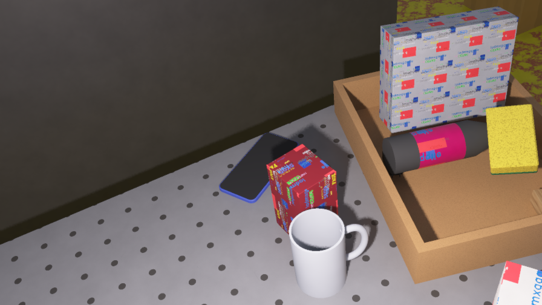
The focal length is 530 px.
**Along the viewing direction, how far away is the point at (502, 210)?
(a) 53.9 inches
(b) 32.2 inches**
(b)

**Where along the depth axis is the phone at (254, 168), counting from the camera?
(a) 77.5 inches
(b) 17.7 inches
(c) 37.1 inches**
(c)

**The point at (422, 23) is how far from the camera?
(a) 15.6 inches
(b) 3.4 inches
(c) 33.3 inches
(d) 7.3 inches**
(c)

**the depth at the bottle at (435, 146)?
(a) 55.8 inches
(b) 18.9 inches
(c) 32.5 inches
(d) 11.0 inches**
(c)

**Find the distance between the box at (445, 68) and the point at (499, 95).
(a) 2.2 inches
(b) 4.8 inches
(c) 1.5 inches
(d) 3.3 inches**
(b)

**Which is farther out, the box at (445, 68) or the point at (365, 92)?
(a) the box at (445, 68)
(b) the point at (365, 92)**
(b)

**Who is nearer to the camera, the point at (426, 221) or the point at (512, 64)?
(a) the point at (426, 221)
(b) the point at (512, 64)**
(a)

